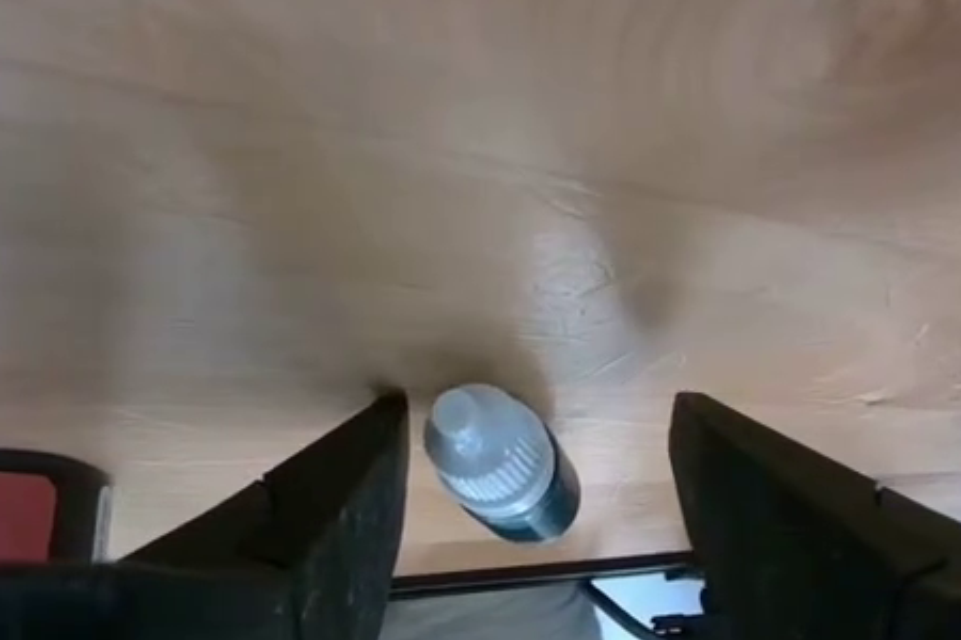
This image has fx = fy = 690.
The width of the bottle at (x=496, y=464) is 1.7 cm.
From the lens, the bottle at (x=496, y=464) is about 9.4 cm away.
